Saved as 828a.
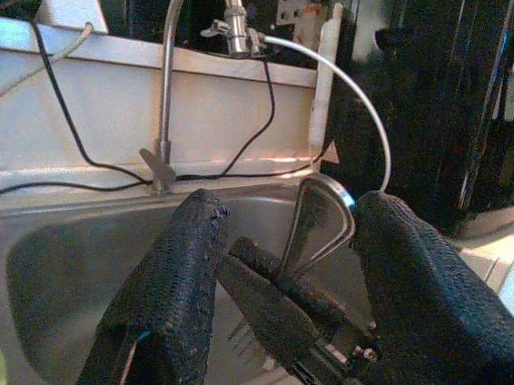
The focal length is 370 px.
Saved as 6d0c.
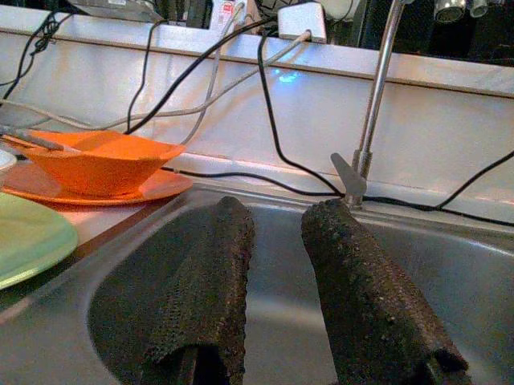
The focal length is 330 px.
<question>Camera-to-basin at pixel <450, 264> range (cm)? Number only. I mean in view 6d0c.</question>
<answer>43.0</answer>
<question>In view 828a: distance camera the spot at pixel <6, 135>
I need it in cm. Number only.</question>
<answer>48.2</answer>
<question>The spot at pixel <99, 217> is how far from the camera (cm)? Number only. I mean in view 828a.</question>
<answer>50.0</answer>
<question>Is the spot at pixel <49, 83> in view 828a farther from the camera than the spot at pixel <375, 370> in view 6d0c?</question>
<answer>yes</answer>
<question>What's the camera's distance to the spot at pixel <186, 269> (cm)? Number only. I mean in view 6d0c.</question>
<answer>6.8</answer>
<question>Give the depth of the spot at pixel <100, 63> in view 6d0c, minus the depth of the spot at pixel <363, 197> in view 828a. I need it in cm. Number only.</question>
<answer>43.3</answer>
